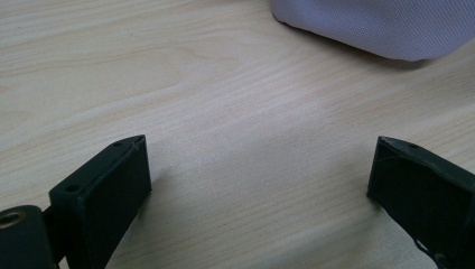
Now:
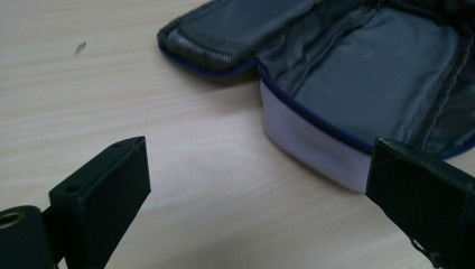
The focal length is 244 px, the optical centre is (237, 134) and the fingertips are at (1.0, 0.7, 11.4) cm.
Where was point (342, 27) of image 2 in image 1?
out of view
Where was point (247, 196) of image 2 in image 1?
[258, 81]
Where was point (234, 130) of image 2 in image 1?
[237, 18]
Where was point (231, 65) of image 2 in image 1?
out of view
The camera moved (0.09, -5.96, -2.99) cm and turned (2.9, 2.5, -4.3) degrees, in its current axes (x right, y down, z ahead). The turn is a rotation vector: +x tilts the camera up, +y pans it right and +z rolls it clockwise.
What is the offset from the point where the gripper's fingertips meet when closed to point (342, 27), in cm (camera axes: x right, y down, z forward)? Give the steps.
In image 1: out of view, so can't triangulate
Depth by eye ~ 23.2 cm
Right of the camera = (x - centre x) * depth / focal length = (342 - 237) * 23.2 / 244 = 10.0 cm
Down from the camera = (y - centre y) * depth / focal length = (27 - 134) * 23.2 / 244 = -10.2 cm
Offset = (right, down, depth) - fingertips = (10.0, -10.2, 23.2) - (1.0, 0.7, 11.4) = (9.0, -10.9, 11.8) cm
Between the fingers? no
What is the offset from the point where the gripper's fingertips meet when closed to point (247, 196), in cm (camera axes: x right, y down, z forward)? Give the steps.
In image 1: (258, 81)
Lens distortion: small
Without the rotation = (258, 81) rotated by (-2.9, -2.5, 4.3) degrees = (251, 95)
Disparity in y = 95 - 196 = -101 px
Pixels from centre = 95 - 134 = -39 px
Depth = (focal length * move down - pixels from centre * move ahead) / disparity = (244 * (-5.96) - (-39) * (-2.99)) / (-101) = (-1454.24 - 116.61) / (-101) = -1570.85 / (-101) = 15.6 cm
Right of the camera = (x - centre x) * depth / focal length = (247 - 237) * 15.6 / 244 = 0.6 cm
Down from the camera = (y - centre y) * depth / focal length = (196 - 134) * 15.6 / 244 = 4.0 cm
Offset = (right, down, depth) - fingertips = (0.6, 4.0, 15.6) - (1.0, 0.7, 11.4) = (-0.4, 3.3, 4.2) cm
Between the fingers? no
